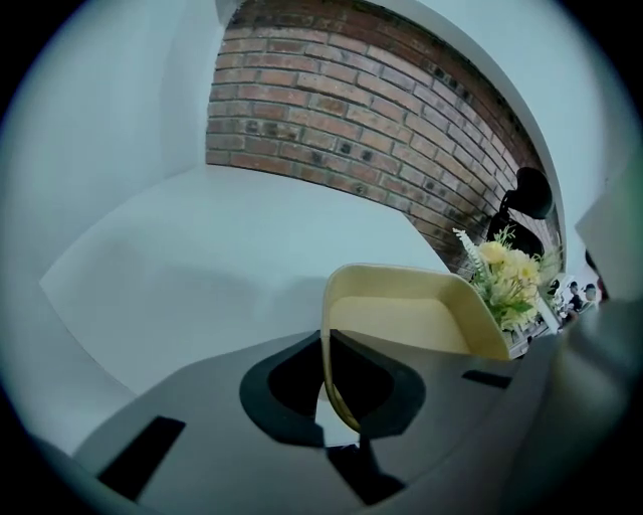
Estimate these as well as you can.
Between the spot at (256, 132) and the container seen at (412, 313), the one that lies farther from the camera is the spot at (256, 132).
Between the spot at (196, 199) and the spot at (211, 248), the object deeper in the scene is the spot at (196, 199).
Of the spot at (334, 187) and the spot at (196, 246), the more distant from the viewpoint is the spot at (334, 187).
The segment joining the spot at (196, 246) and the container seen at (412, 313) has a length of twenty-nine centimetres.
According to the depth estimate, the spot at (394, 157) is forty-five centimetres from the camera.
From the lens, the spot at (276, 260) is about twenty centimetres away.
